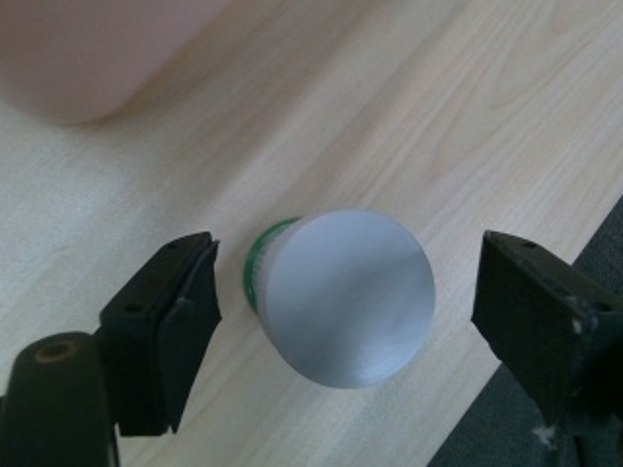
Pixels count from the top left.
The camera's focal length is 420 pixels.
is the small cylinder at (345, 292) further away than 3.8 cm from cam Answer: yes
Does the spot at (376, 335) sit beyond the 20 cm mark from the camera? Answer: no
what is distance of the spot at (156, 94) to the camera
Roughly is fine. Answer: 13 cm
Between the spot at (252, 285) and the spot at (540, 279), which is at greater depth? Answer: the spot at (252, 285)
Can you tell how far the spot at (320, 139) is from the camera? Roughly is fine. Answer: 15 cm
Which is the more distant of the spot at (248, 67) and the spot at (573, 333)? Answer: the spot at (248, 67)
